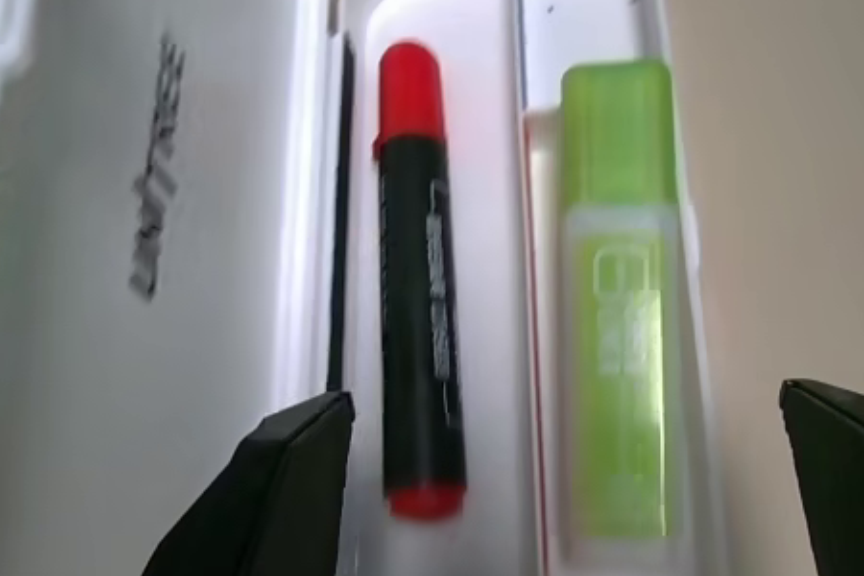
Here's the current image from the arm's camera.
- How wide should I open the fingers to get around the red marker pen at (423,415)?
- 0.016m.
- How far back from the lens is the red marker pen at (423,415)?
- 0.166m.
